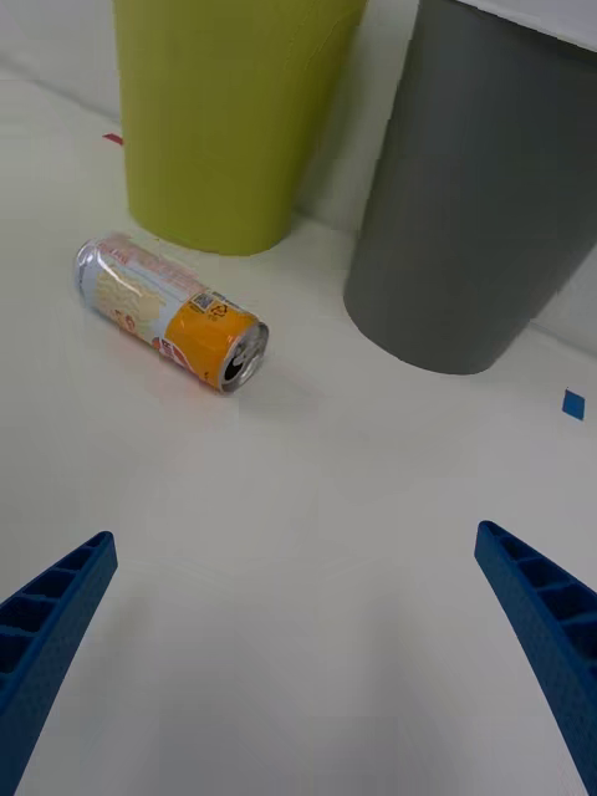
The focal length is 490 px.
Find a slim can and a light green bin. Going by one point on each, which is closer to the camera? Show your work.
Slim can: pixel (168, 311), depth ≈ 30.2 cm
Light green bin: pixel (224, 112), depth ≈ 35.6 cm
Compare the depths: 30.2 < 35.6
Closer to the camera: slim can
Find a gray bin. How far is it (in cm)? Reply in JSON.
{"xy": [486, 187], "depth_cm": 30.0}
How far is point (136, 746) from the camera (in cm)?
18.5
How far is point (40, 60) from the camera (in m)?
0.596
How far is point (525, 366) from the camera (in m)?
0.455
